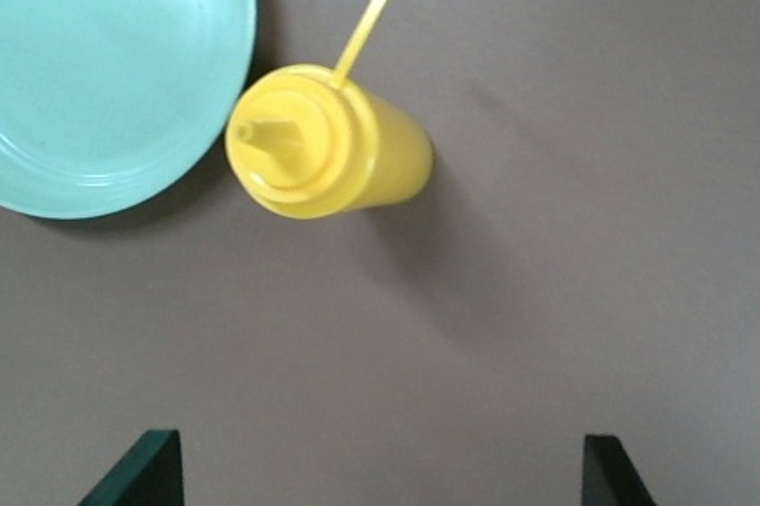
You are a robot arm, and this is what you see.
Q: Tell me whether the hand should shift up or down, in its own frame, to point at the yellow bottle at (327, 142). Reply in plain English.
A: For pointing at the yellow bottle at (327, 142), the required vertical shift in the gripper frame is up.
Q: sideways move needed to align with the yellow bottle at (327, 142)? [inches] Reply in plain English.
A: The off-center distance of the yellow bottle at (327, 142) from the gripper centerline is 0.7 inches to the left.
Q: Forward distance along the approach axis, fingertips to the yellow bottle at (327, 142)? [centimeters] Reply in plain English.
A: In the pointing direction, the distance still to close between the jaws and the yellow bottle at (327, 142) is 3.9 centimeters.
